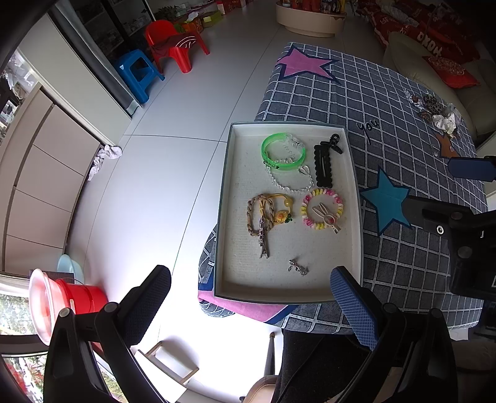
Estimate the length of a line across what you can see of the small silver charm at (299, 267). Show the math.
Real size: about 3.1 cm
Edges: (288, 263), (308, 270)
Size in pixels = sqrt((308 - 288)^2 + (270 - 263)^2) = 21 px
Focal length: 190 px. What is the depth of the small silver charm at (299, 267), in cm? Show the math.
Distance from the camera = focal length * real size / size in pixels = 190 * 3.1 / 21 = 28.0 cm
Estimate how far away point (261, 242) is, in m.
0.278
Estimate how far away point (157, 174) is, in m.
1.008
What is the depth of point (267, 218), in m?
0.288
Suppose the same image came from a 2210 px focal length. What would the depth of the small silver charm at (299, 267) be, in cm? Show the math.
Distance from the camera = focal length * real size / size in pixels = 2210 * 3.1 / 21 = 326.2 cm
